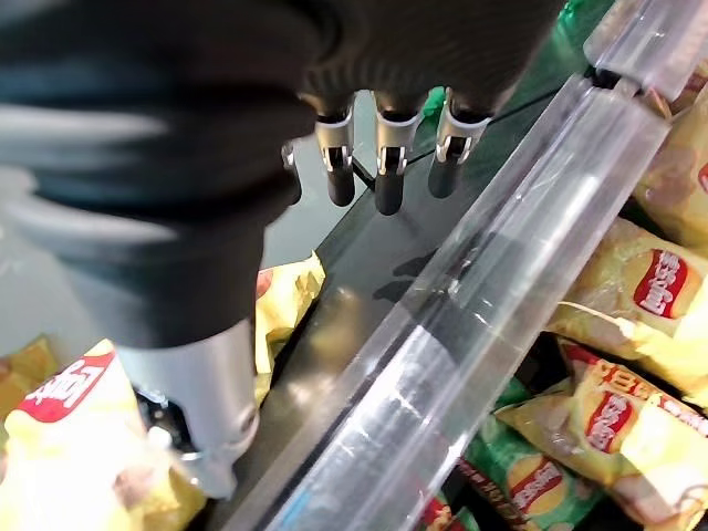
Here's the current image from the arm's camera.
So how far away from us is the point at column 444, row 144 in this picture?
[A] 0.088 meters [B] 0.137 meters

[B]

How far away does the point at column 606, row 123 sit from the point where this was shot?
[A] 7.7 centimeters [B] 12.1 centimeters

[B]

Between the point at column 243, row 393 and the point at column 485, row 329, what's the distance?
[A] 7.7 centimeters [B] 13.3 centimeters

[A]

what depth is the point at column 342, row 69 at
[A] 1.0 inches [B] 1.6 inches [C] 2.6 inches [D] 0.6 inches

[C]

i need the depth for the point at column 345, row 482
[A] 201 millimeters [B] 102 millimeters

[B]

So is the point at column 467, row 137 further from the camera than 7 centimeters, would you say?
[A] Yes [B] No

[A]

